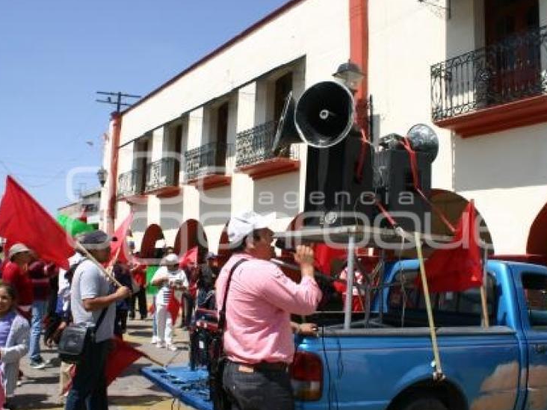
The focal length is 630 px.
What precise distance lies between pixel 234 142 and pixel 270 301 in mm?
12324

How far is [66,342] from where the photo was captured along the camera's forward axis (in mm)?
4702

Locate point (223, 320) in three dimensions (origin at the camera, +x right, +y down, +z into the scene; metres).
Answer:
(-0.30, 0.68, 3.72)

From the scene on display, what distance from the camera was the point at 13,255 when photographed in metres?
7.08

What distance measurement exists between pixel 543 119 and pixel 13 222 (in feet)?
22.0

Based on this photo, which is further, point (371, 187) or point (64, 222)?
point (64, 222)

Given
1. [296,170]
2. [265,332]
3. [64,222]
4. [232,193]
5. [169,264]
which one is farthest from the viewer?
[232,193]

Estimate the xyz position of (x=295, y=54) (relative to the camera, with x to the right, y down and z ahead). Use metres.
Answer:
(0.47, -3.18, 13.33)

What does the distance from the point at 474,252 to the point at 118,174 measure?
2015cm

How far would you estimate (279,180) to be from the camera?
44.2ft

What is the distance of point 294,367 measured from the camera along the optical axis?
383 cm

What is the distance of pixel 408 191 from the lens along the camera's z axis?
16.9ft

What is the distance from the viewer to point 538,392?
4905 millimetres

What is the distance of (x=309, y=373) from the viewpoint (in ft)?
12.5

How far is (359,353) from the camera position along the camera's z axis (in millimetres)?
3949

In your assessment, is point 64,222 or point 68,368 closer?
point 68,368

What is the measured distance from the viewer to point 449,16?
9852 mm

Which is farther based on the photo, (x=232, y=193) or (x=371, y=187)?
(x=232, y=193)

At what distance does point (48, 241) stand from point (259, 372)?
9.84ft

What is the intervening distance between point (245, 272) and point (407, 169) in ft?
7.16

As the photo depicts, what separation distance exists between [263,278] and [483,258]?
2322 millimetres

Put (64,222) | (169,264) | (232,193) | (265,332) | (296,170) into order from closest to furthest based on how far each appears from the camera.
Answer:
1. (265,332)
2. (64,222)
3. (169,264)
4. (296,170)
5. (232,193)

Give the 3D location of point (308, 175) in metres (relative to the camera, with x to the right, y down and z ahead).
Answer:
(0.30, -0.25, 5.30)
